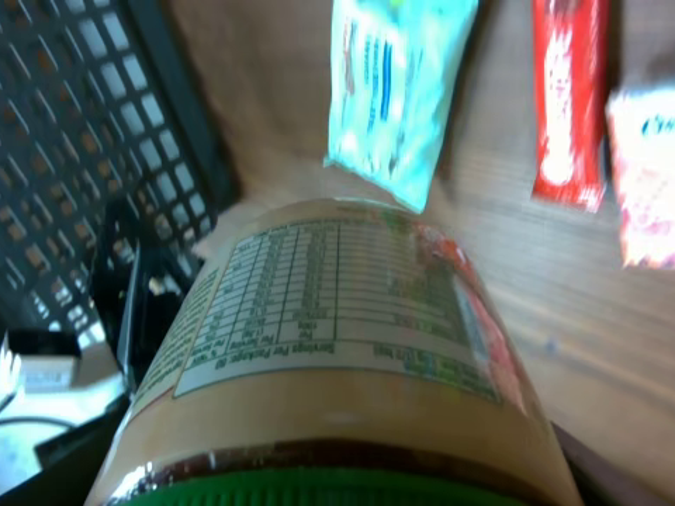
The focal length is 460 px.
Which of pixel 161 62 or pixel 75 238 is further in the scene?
pixel 161 62

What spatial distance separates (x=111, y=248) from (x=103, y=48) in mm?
182

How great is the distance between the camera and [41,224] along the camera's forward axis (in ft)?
1.263

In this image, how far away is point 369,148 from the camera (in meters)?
0.272

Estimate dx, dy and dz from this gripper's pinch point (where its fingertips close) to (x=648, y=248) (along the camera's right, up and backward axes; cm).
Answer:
(12.3, 3.6, -8.4)

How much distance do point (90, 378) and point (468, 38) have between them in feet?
1.008

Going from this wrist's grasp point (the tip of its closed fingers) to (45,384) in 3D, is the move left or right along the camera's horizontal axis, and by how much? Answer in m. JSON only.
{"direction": "left", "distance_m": 0.185}

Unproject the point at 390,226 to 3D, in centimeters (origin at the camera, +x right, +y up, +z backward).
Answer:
(1.1, 0.5, -9.5)

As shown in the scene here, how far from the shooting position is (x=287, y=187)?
0.434m

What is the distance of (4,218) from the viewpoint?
0.365 meters

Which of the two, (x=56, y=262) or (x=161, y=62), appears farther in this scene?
(x=161, y=62)

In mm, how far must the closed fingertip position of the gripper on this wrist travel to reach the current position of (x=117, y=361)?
259

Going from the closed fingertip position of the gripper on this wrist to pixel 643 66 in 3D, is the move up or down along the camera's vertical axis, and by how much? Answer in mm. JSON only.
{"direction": "up", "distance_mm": 107}

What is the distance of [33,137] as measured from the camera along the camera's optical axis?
14.55 inches

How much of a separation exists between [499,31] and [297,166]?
223 millimetres

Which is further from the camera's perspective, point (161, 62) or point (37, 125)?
point (161, 62)

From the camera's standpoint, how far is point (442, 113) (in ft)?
0.794

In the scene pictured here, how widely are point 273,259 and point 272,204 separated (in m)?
0.399

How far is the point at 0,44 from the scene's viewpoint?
34.4 cm

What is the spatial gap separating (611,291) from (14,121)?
1.436ft

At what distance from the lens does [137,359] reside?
0.889 ft

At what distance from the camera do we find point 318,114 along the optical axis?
34.0 cm

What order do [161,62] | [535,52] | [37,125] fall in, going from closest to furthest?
[535,52], [37,125], [161,62]

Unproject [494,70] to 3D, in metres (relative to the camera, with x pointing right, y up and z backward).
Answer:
(0.077, 0.089, -0.221)

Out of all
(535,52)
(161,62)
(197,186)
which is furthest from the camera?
(197,186)

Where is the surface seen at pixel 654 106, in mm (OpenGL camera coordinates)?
(108, 50, -154)

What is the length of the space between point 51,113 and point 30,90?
21 millimetres
